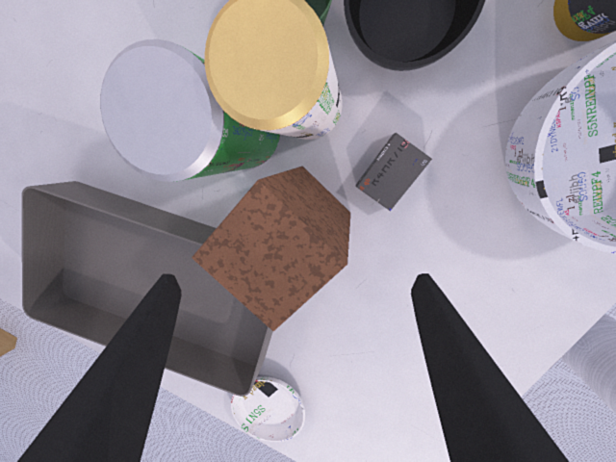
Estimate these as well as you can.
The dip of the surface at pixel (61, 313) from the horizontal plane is 90°.
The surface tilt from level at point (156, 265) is 0°.
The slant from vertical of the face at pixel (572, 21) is 1°.
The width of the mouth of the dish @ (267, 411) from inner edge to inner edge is 7.9 centimeters.
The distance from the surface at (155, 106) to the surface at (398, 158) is 16.7 centimeters.
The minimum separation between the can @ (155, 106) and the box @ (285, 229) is 2.5 centimeters.
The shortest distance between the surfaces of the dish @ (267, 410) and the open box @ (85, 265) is 0.7 centimeters.
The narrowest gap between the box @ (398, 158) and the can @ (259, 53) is 4.2 centimeters.
